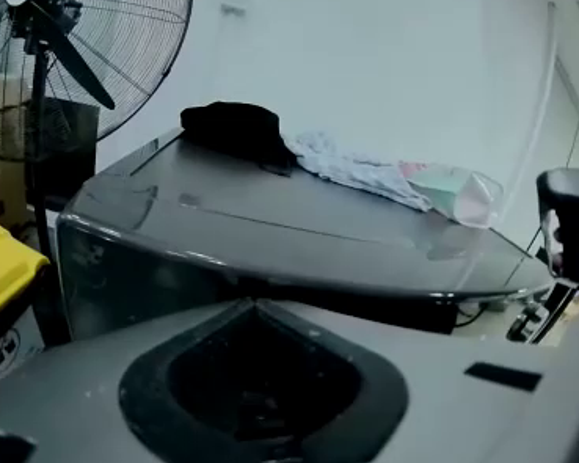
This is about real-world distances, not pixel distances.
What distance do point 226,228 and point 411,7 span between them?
116.8 centimetres

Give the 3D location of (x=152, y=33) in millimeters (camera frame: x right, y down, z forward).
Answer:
(-317, -462, 375)

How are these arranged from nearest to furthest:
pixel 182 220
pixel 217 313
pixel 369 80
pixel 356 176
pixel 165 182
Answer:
1. pixel 217 313
2. pixel 182 220
3. pixel 165 182
4. pixel 356 176
5. pixel 369 80

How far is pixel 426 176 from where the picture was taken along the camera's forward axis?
37.2 cm

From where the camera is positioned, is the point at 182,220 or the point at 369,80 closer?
the point at 182,220

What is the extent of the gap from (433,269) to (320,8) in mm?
905

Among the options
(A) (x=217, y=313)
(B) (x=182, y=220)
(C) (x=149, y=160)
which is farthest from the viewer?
(C) (x=149, y=160)

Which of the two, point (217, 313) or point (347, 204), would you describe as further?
point (347, 204)

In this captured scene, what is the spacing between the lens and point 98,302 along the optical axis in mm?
100

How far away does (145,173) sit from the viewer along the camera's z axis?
0.486 feet

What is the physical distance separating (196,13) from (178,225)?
832mm

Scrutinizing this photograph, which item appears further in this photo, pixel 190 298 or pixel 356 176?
pixel 356 176

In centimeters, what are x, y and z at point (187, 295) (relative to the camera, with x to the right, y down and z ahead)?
(-4.7, 3.2, 10.6)

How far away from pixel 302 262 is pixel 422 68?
1.130 m

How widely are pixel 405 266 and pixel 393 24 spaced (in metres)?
1.024

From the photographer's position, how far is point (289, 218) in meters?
0.168

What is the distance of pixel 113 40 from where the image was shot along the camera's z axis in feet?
1.165

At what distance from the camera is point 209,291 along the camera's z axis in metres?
0.109

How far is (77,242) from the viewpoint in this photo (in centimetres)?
8.7

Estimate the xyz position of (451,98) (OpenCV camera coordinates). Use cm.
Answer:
(79.3, -58.2, 91.7)

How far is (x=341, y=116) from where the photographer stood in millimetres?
840

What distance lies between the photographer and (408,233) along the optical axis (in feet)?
0.731

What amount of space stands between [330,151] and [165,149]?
0.271m
